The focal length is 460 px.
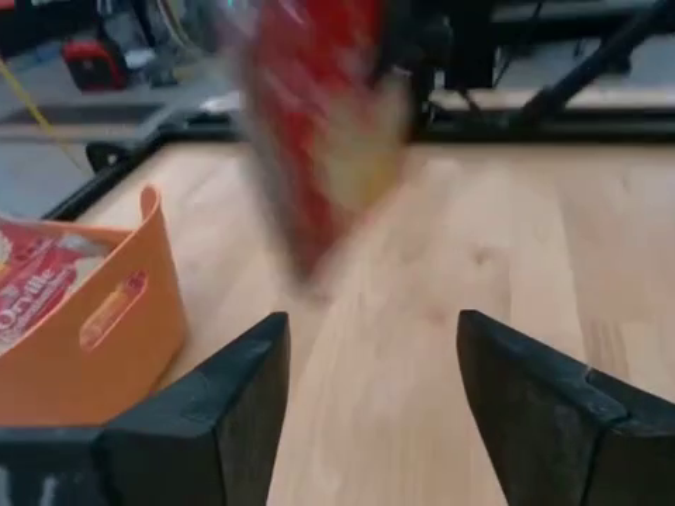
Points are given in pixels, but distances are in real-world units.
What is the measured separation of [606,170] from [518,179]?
3.64 inches

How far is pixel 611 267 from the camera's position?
0.373 meters

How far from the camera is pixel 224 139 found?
2.189ft

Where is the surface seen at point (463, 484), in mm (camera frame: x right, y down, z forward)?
(70, 130, 253)

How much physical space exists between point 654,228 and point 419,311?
23.2cm

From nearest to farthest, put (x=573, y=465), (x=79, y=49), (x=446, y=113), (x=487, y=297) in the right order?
(x=573, y=465) < (x=487, y=297) < (x=446, y=113) < (x=79, y=49)

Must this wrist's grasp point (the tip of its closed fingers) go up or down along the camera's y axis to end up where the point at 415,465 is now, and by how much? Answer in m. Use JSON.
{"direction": "down", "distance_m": 0.104}

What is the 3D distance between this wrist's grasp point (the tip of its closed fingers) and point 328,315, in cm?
26.0

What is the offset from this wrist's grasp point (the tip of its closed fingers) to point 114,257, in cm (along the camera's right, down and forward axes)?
(-13.7, -1.7, 15.0)

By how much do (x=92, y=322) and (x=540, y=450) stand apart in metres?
0.260

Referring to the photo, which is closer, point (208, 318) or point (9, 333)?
point (9, 333)

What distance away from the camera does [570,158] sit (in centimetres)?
51.8

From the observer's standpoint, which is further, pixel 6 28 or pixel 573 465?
pixel 6 28

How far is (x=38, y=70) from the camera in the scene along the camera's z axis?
15.797ft

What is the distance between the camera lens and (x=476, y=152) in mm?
555

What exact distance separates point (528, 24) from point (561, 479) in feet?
2.947

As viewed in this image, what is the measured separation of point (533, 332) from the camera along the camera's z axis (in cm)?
33.0

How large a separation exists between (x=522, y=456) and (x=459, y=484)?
7.99 inches

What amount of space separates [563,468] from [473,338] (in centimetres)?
3.2

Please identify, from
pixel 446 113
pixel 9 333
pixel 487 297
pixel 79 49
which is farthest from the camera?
pixel 79 49

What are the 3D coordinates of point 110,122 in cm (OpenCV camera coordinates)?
(-166.2, -95.1, 330.3)

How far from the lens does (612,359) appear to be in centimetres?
30.4

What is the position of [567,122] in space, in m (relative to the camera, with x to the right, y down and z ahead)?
(0.278, -0.158, 0.553)

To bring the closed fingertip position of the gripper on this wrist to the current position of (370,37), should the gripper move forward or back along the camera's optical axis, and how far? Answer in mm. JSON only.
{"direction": "forward", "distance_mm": 99}

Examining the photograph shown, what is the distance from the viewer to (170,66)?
13.636 ft

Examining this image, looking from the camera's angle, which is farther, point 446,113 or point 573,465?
point 446,113

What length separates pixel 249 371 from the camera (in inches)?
2.88
